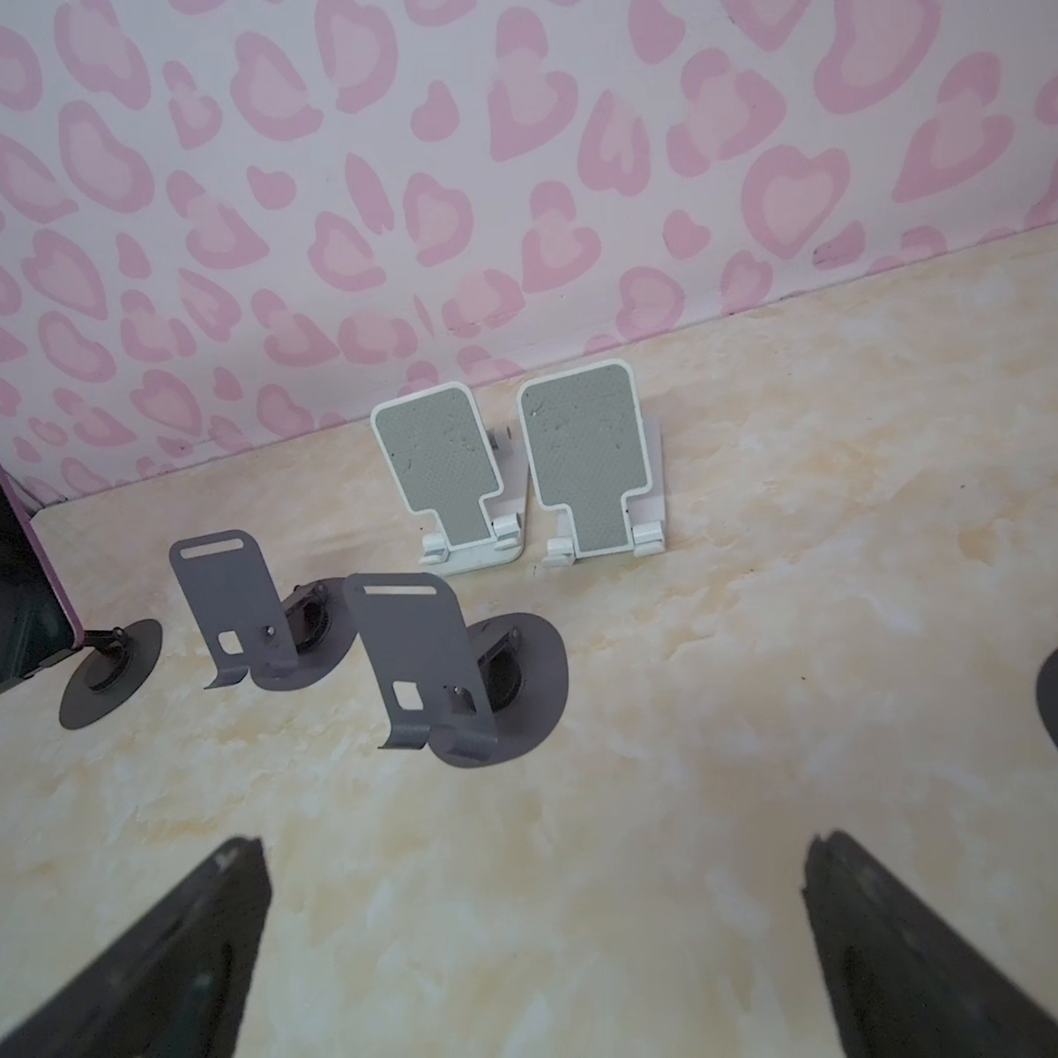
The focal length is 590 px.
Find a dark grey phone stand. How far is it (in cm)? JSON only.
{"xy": [474, 685], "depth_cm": 25.3}
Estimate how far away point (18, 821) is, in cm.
37.6
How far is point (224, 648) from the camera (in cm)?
34.9
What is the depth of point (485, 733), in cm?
26.2
